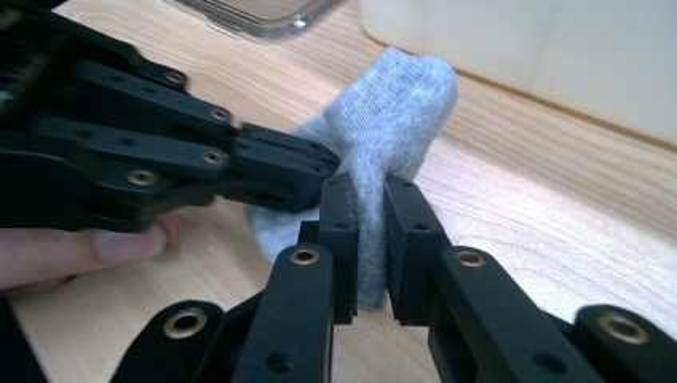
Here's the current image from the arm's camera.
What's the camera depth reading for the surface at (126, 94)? approx. 11.1 cm
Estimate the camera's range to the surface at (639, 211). approx. 13.0 cm
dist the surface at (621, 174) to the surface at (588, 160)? approx. 1.3 cm
